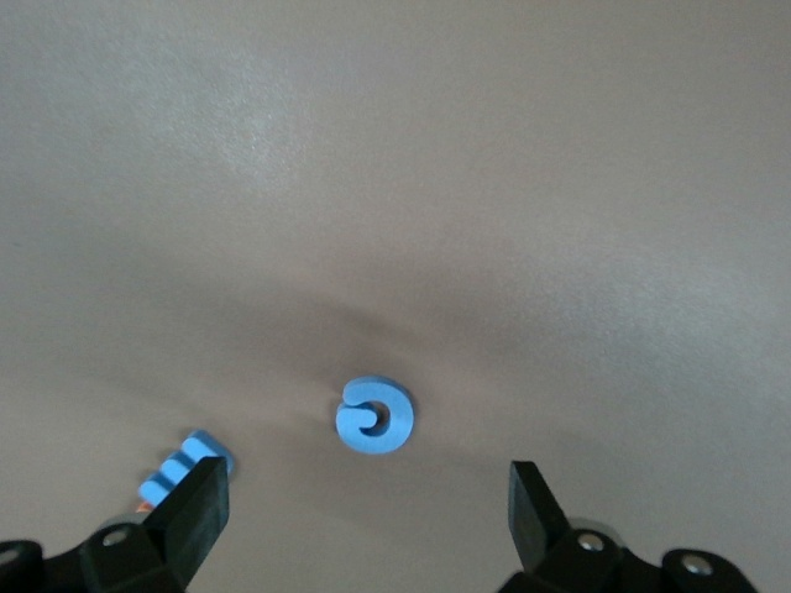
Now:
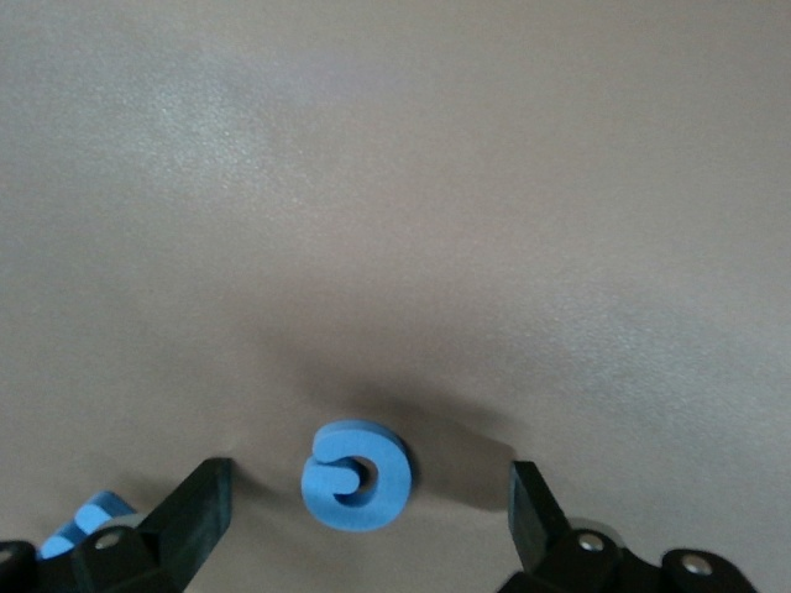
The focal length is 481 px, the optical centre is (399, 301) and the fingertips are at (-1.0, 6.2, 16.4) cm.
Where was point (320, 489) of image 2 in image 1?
[349, 424]
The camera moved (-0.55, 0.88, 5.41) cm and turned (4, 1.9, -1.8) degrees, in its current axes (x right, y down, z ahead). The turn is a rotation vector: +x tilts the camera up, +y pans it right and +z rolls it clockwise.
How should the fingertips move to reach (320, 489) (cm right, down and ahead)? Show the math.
Same point in image 1: (349, 424)
Lens distortion: small
Corrected for the turn = (349, 424) rotated by (-4, -1.9, 1.8) degrees = (327, 459)
Disparity in y = 459 - 489 = -30 px
Pixels from centre = 459 - 301 = 158 px
Depth = (focal length × move down - pixels from centre × move ahead) / disparity = (481 × 0.88 - 158 × 5.41) / (-30) = (423.28 - 854.78) / (-30) = -431.5 / (-30) = 14.4 cm
Right of the camera = (x - centre x) × depth / focal length = (320 - 399) × 14.4 / 481 = -2.4 cm
Down from the camera = (y - centre y) × depth / focal length = (489 - 301) × 14.4 / 481 = 5.6 cm
From the fingertips = (right, down, depth) - fingertips = (-2.4, 5.6, 14.4) - (-1.0, 6.2, 16.4) = (-1.4, -0.6, -2.0) cm
Between the fingers? yes
